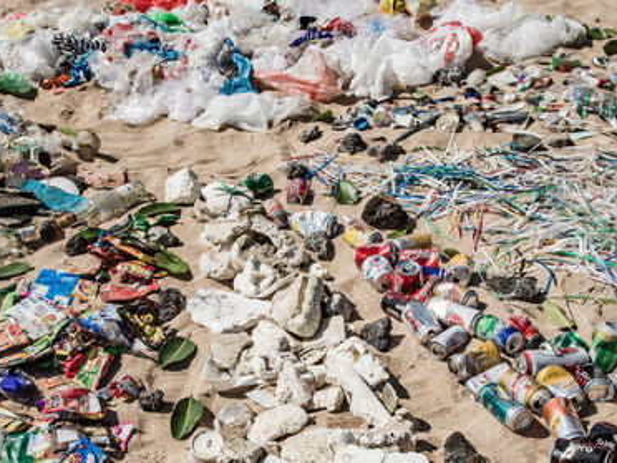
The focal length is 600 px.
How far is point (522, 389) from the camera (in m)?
2.537
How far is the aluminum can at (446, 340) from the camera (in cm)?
279.3
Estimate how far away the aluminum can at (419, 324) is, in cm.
288.1
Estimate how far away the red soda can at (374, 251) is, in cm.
329.2
